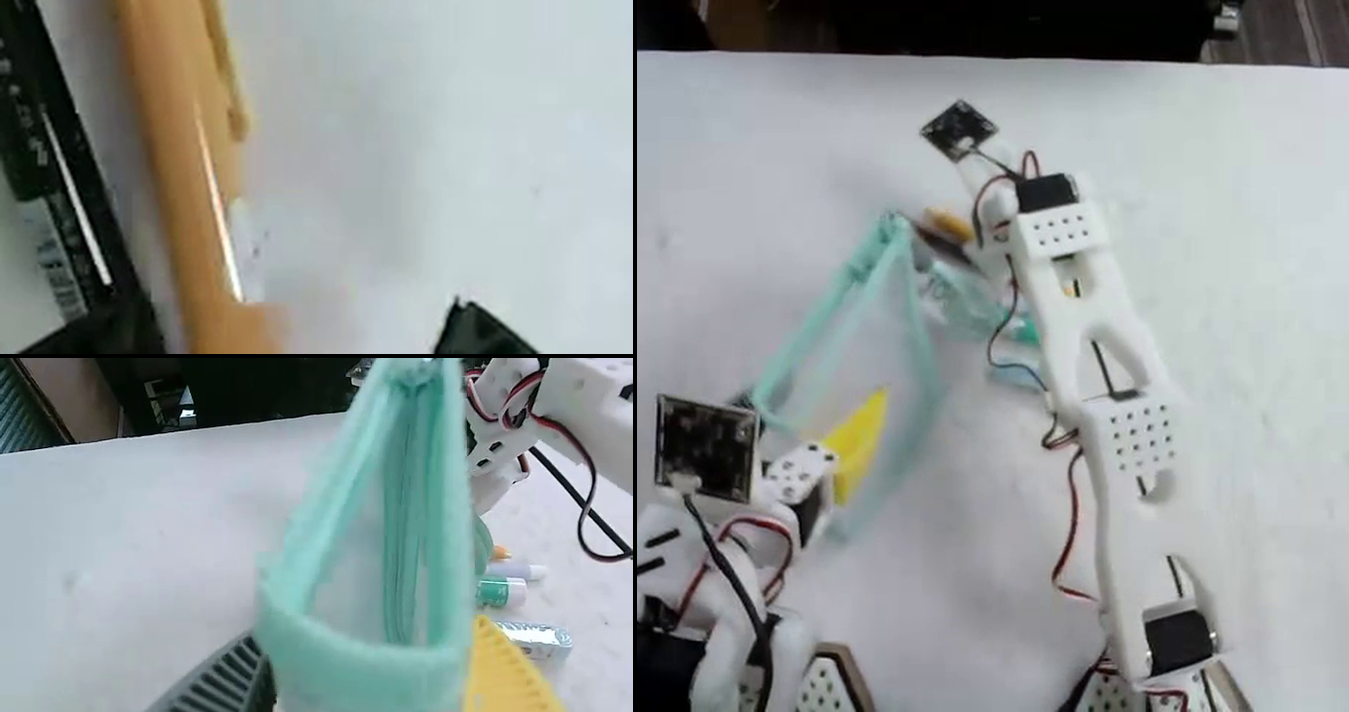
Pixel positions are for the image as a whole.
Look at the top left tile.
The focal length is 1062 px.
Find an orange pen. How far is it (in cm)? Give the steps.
Location: (169, 102)
Opposite edges: (156, 189), (241, 170)
Apparent size = sqrt((241 - 156)^2 + (189 - 170)^2) = 87 px
Real size ≈ 1.1 cm
Distance = focal length * real size / apparent size = 1062 * 1.1 / 87 = 13.4 cm
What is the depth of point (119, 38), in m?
0.138
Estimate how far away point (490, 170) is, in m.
0.150
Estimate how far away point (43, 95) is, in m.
0.135
